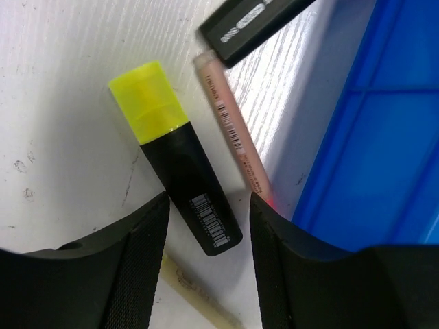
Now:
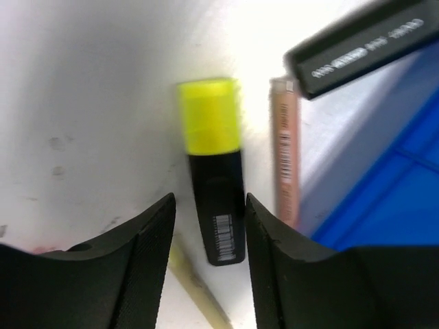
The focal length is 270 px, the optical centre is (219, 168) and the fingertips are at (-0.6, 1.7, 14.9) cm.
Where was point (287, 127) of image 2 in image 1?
[219, 97]
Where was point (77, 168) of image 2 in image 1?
[45, 186]
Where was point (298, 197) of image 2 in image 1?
[262, 165]
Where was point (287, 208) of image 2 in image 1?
[254, 180]
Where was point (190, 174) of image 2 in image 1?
[150, 164]
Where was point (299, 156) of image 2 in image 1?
[245, 123]
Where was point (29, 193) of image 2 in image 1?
[7, 222]
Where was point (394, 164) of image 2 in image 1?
[351, 106]
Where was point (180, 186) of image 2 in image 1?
[150, 182]
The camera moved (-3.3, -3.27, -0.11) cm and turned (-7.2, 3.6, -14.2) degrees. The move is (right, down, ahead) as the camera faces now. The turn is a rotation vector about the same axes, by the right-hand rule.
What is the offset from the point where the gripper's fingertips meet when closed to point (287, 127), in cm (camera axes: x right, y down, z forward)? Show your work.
Match in image 1: (219, 97)
Lens distortion: small
Corrected for the turn = (219, 97) rotated by (7.2, -3.6, 14.2) degrees = (224, 60)
Shift in y = 60 − 127 = -67 px
Pixels from centre = 60 − 168 = -108 px
Depth = (focal length × move down − pixels from centre × move ahead) / shift = (270 × (-3.27) − (-108) × (-0.11)) / (-67) = (-882.9 − 11.88) / (-67) = -894.78 / (-67) = 13.4 cm
Right of the camera = (x − centre x) × depth / focal length = (287 − 219) × 13.4 / 270 = 3.4 cm
Down from the camera = (y − centre y) × depth / focal length = (127 − 168) × 13.4 / 270 = -2.0 cm
From the fingertips = (right, down, depth) − fingertips = (3.4, -2.0, 13.4) − (-0.6, 1.7, 14.9) = (4.0, -3.7, -1.5) cm
Is that point where the fingertips would close? no
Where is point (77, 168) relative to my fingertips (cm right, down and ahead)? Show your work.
Match in image 1: (45, 186)
Lens distortion: small
Corrected for the turn = (45, 186) rotated by (7.2, -3.6, 14.2) degrees = (23, 105)
Shift in y = 105 − 168 = -63 px
Pixels from centre = 105 − 168 = -63 px
Depth = (focal length × move down − pixels from centre × move ahead) / shift = (270 × (-3.27) − (-63) × (-0.11)) / (-63) = (-882.9 − 6.93) / (-63) = -889.83 / (-63) = 14.1 cm
Right of the camera = (x − centre x) × depth / focal length = (77 − 219) × 14.1 / 270 = -7.4 cm
Down from the camera = (y − centre y) × depth / focal length = (168 − 168) × 14.1 / 270 = 0.0 cm
From the fingertips = (right, down, depth) − fingertips = (-7.4, 0.0, 14.1) − (-0.6, 1.7, 14.9) = (-6.8, -1.7, -0.8) cm
Is that point where the fingertips would close? no
